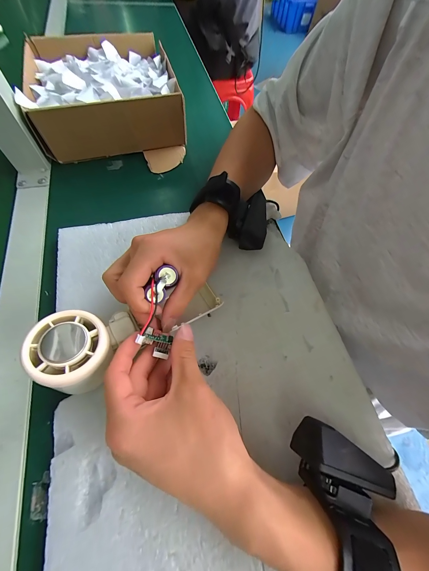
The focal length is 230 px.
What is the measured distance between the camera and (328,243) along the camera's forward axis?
0.26 meters

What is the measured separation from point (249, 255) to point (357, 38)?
0.20 meters

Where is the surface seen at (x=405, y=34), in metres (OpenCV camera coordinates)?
(0.140, -0.185, 0.169)

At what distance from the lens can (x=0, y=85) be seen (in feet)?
0.82

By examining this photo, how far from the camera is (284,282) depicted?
26.7cm

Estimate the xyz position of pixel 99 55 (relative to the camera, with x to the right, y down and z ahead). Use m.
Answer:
(-0.185, -0.371, 0.370)

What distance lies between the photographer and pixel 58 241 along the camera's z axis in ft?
0.88

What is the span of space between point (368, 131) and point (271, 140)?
134 mm

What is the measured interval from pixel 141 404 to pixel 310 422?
0.409ft

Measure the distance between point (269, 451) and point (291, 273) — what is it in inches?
7.00

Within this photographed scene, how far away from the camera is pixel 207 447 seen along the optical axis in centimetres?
13.1

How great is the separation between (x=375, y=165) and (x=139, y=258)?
214mm

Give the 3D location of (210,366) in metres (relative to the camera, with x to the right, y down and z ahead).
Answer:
(-0.004, 0.081, 0.230)

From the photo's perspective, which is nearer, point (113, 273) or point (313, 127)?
point (113, 273)

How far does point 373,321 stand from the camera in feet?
0.73

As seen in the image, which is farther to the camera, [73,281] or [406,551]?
[73,281]

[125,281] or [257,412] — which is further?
[257,412]

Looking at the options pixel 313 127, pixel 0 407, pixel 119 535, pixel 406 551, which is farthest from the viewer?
pixel 313 127

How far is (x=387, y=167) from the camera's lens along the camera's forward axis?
0.18 metres

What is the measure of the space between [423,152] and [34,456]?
37.3 cm

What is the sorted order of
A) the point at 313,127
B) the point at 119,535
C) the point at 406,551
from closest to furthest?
the point at 406,551 < the point at 119,535 < the point at 313,127

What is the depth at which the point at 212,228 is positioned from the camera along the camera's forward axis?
232 mm

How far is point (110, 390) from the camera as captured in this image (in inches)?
6.00
